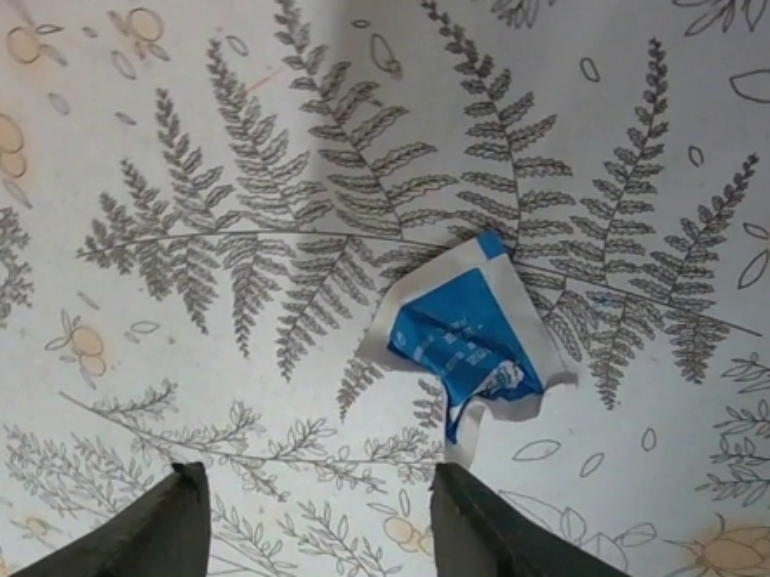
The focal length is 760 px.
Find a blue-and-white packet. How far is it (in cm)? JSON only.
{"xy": [457, 328], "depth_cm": 17.1}
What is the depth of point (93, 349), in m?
0.22
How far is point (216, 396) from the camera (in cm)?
21.4
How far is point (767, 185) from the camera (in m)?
0.14
